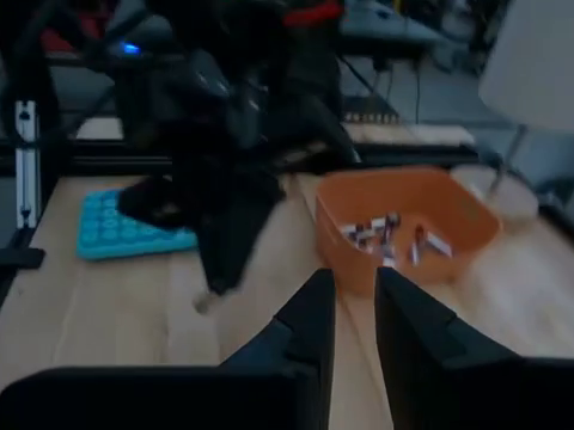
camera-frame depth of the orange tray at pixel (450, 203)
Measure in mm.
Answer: 511 mm
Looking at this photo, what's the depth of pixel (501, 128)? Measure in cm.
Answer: 298.2 cm
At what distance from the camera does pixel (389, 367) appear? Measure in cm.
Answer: 8.6 cm
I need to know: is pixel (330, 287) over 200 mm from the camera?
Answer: No
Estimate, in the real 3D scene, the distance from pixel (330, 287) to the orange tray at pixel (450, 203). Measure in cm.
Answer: 47.1 cm
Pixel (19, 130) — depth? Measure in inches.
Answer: 18.8 in
